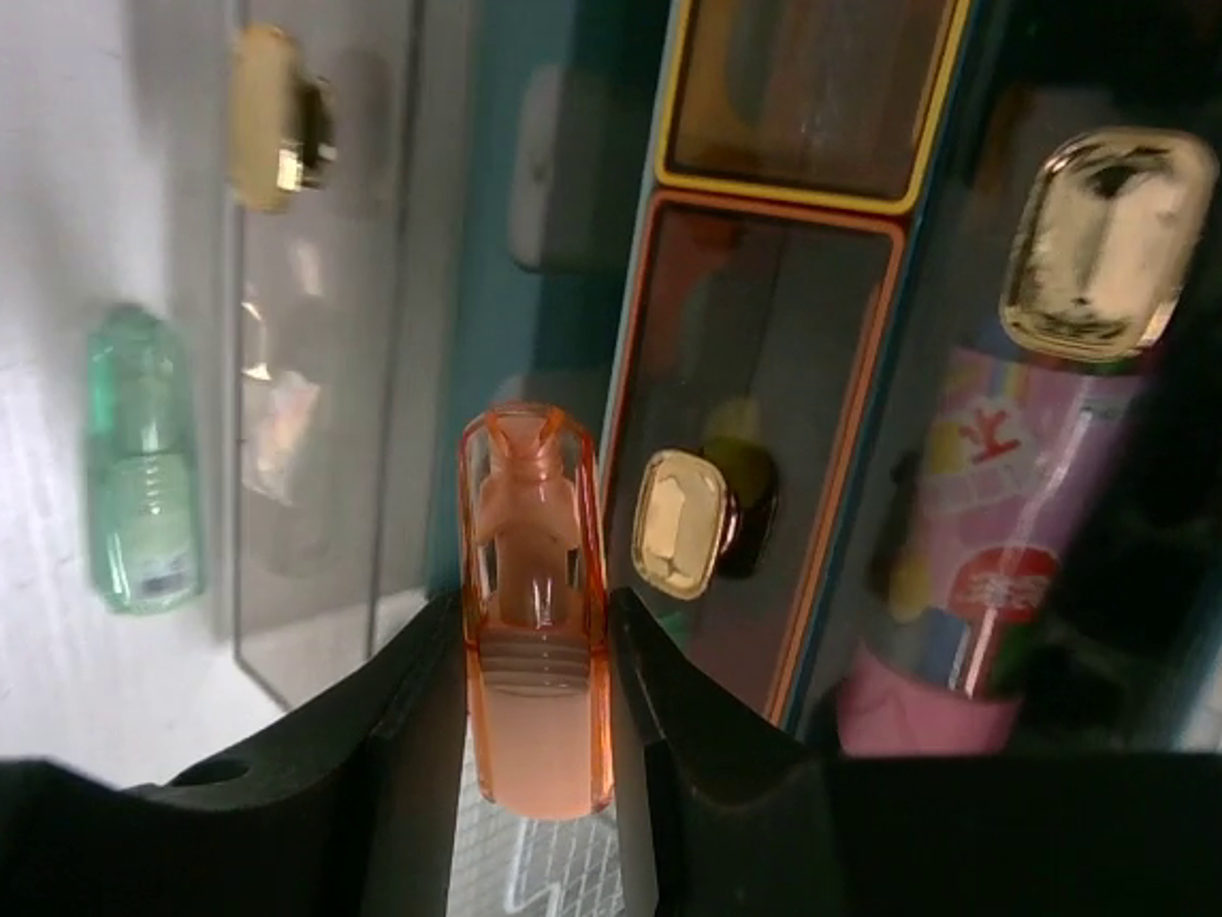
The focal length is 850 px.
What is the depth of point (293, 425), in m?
0.265
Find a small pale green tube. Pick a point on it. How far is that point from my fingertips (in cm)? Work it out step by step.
Where the fingertips would meet: pixel (539, 605), depth ~ 14.9 cm
Small pale green tube: pixel (141, 416), depth ~ 22.9 cm
Forward = object depth - fingertip depth = 22.9 - 14.9 = 8.0 cm
Right of the fingertips ~ -11.2 cm
Down from the fingertips ~ -4.1 cm
Distance = sqrt(forward**2 + right**2 + down**2) = sqrt(8.0**2 + (-11.2)**2 + (-4.1)**2) = 14.4 cm
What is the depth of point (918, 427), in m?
0.188
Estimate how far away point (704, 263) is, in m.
0.217
